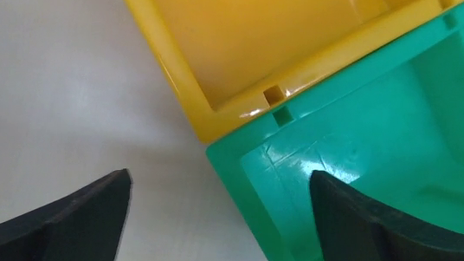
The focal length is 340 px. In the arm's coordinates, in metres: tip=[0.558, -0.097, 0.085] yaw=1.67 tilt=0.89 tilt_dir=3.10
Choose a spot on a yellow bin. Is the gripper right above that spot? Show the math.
Yellow bin: pixel (250, 14)
Where the gripper would land: (219, 177)
Gap right in the image ≈ 0.027 m
Gap up in the image ≈ 0.092 m
Image right, in the arm's axes = (cos(yaw), sin(yaw)) = (cos(1.67), sin(1.67)) = (-0.099, 0.995)
Image up, in the arm's axes = (-sin(yaw), cos(yaw)) = (-0.995, -0.099)
Move = gap right · image right + gap up · image up = 0.027 · (-0.099, 0.995) + 0.092 · (-0.995, -0.099) = (-0.094, 0.018) m
Goal = tip + move = (0.558, -0.097) + (-0.094, 0.018) = (0.464, -0.079) m
Distance to move = √((-0.094)² + 0.018²) = 0.096 m
Lined up (within 0.02 m)? 0.096 ≥ 0.02, so no
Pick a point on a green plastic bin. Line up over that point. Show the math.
Green plastic bin: pixel (406, 125)
Where the gripper would land: (219, 177)
Gap right in the image ≈ 0.136 m
Gap up in the image ≈ 0.025 m
Image right, in the arm's axes = (cos(yaw), sin(yaw)) = (cos(1.67), sin(1.67)) = (-0.099, 0.995)
Image up, in the arm's axes = (-sin(yaw), cos(yaw)) = (-0.995, -0.099)
Move = gap right · image right + gap up · image up = 0.136 · (-0.099, 0.995) + 0.025 · (-0.995, -0.099) = (-0.038, 0.133) m
Goal = tip + move = (0.558, -0.097) + (-0.038, 0.133) = (0.520, 0.036) m
Distance to move = √((-0.038)² + 0.133²) = 0.138 m
Lined up already (within 0.02 m)? 0.138 ≥ 0.02, so no
